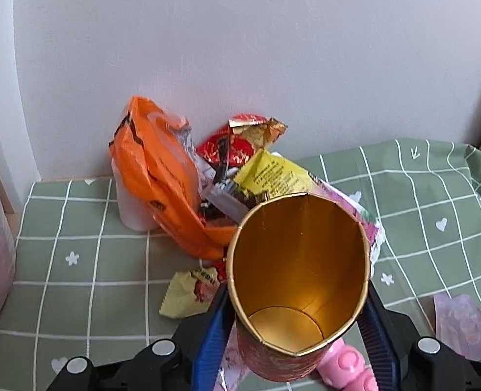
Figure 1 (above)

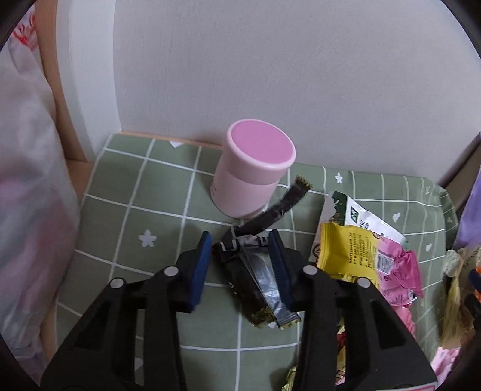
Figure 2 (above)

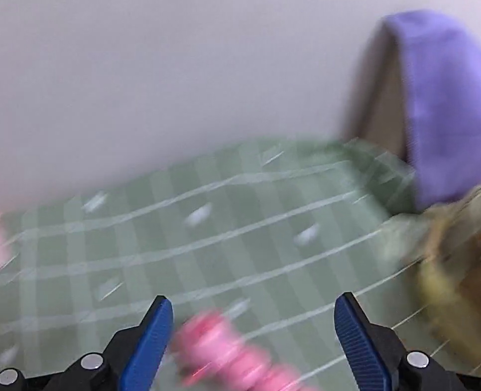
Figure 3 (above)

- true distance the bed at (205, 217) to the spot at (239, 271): 0.060 metres
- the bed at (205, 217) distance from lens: 0.290 metres
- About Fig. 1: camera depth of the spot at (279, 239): 0.132 metres
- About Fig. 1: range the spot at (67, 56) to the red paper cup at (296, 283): 0.278 metres
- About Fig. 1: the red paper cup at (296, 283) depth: 0.141 metres
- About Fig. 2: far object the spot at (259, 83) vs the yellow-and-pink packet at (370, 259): the spot at (259, 83)
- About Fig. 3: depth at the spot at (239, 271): 0.271 metres
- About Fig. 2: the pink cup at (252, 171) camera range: 0.112 metres
